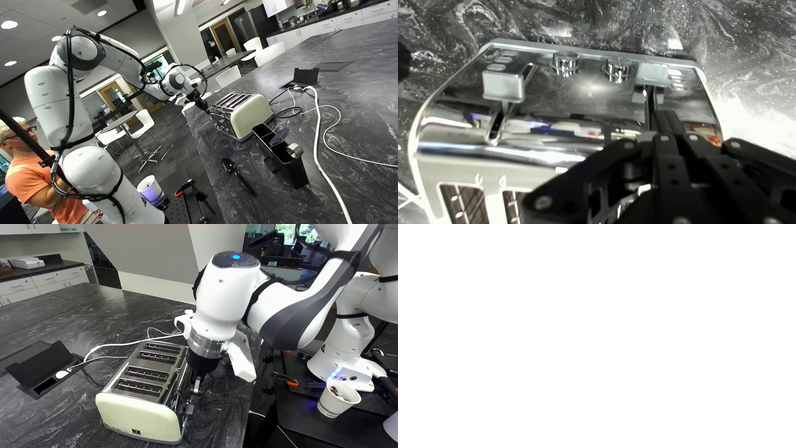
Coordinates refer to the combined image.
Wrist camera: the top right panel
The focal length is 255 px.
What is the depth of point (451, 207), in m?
0.21
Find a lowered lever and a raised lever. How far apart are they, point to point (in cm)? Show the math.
Lowered lever: at (652, 74), depth ≈ 27.2 cm
Raised lever: at (503, 85), depth ≈ 19.4 cm
Offset in the image plane ≈ 12.6 cm
Depth offset = 27.2 - 19.4 = 7.8 cm
Total distance = √(offset in the image plane² + depth offset²) = √(12.6² + 7.8²) = 14.8 cm
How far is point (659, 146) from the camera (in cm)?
12.1
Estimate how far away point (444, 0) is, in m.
0.29
